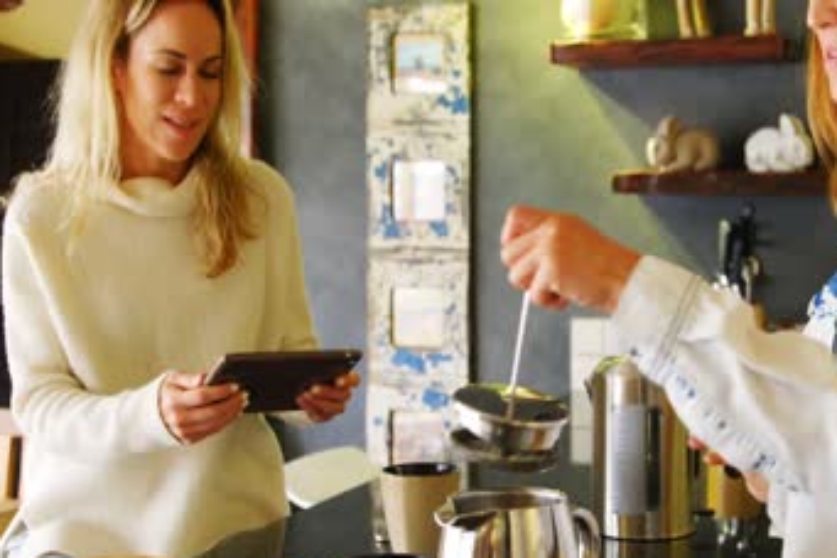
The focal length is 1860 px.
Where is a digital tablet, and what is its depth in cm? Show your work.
Position in the image: (281, 374)
Edge pixels: (207, 384), (359, 360)
Size in the image = sqrt((359 - 207)^2 + (384 - 360)^2) = 154 px
Real size ≈ 19.5 cm
Depth = focal length * real size / size in the image = 1860 * 19.5 / 154 = 235.5 cm
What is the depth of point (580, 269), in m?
1.578
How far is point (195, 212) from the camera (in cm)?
260.9
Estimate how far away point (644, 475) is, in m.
2.253
